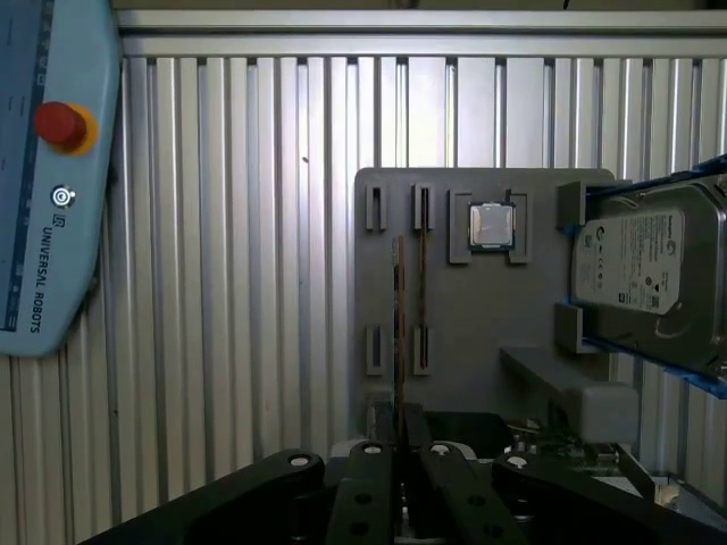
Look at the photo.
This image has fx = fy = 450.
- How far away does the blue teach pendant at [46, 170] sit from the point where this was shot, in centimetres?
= 32.3
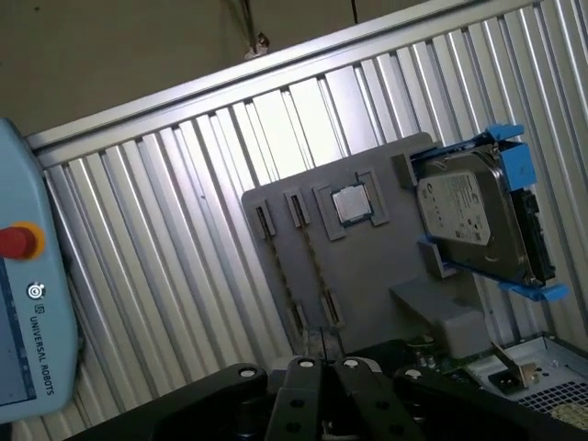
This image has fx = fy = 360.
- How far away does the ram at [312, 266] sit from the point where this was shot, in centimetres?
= 37.7
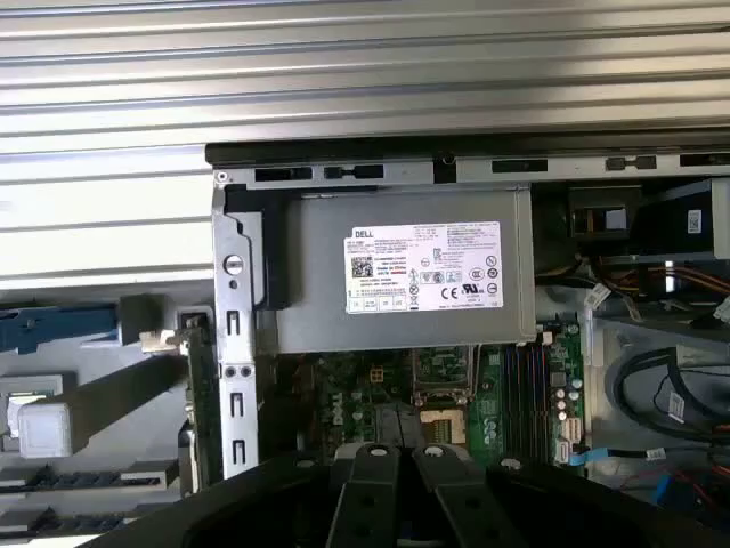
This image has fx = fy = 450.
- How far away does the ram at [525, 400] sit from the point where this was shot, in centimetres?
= 36.4
